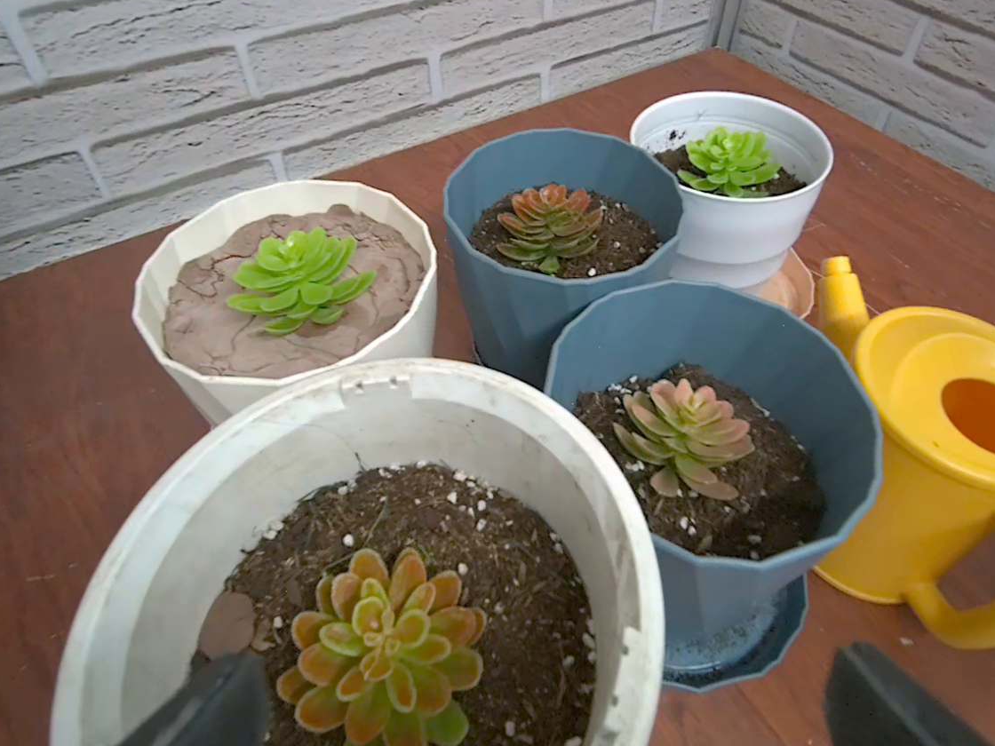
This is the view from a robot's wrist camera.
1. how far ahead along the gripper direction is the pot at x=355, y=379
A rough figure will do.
13 cm in the pointing direction.
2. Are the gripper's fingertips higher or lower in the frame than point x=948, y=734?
The gripper's fingertips are higher in the frame.
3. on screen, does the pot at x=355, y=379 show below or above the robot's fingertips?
In the photo, the pot at x=355, y=379 is above the robot's fingertips.
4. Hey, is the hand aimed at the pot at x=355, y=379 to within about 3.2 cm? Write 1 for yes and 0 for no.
0
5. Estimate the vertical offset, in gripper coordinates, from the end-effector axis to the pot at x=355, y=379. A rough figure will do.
Go 3 cm down.
